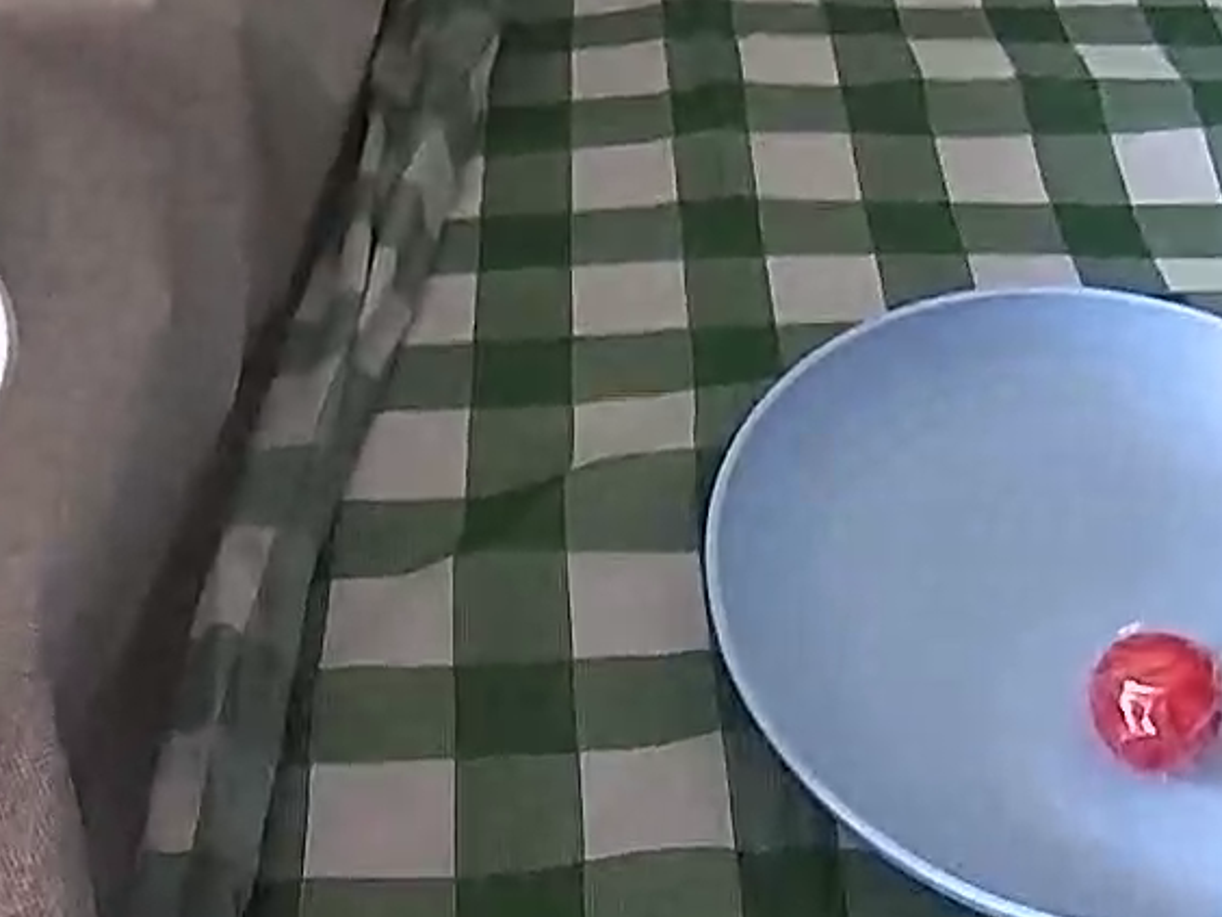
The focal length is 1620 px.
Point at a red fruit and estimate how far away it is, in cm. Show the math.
Location: (1160, 690)
Opposite edges: (1157, 631), (1157, 772)
Span in pixels = 772 - 631 = 141 px
Real span ~ 3.1 cm
Distance = focal length * real span / span in pixels = 1620 * 3.1 / 141 = 35.6 cm
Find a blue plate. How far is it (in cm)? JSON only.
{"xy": [980, 486], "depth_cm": 40.5}
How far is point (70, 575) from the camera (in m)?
0.278
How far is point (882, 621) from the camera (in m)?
0.380
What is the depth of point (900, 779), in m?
0.349
